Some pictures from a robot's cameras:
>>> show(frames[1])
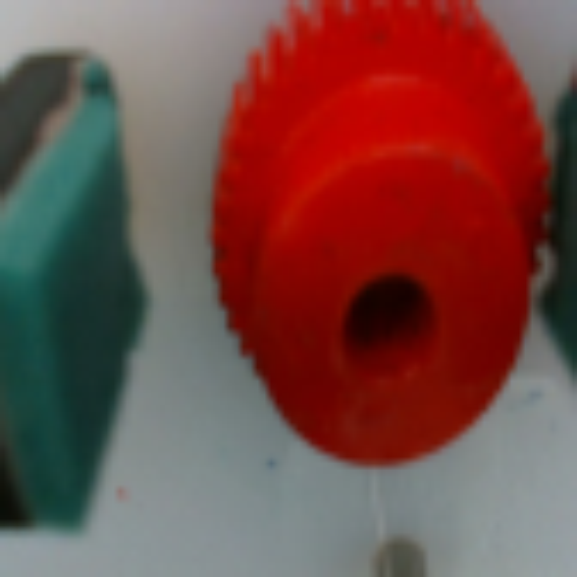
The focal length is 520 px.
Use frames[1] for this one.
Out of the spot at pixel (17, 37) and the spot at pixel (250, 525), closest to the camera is the spot at pixel (17, 37).
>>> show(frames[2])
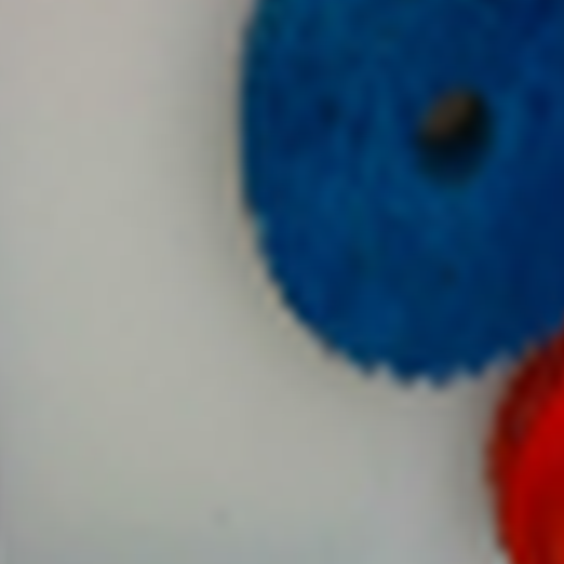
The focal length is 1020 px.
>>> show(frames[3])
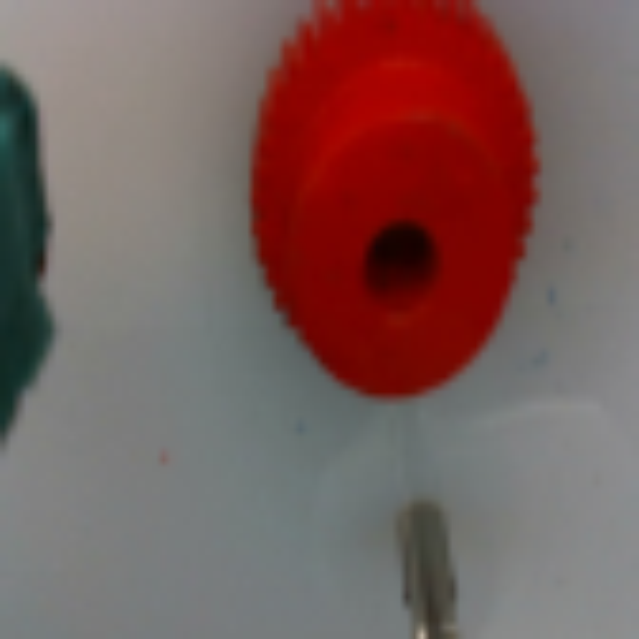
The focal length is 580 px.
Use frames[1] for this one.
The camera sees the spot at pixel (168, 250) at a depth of 21.6 centimeters.
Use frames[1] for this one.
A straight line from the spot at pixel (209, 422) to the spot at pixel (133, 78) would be 16.0 centimeters long.
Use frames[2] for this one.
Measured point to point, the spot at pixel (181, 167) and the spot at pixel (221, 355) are 5.4 centimeters apart.
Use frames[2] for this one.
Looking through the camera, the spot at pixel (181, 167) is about 26.6 centimeters away.
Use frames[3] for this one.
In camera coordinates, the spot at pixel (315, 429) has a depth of 24.1 centimeters.
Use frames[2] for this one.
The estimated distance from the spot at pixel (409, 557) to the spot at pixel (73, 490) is 10.3 centimeters.
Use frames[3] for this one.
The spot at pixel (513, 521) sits 26.9 centimeters from the camera.
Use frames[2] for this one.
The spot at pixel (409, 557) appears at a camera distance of 30.2 centimeters.
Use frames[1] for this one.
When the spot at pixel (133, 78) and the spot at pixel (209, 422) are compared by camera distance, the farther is the spot at pixel (209, 422).
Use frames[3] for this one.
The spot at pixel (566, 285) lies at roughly 22.4 centimeters from the camera.
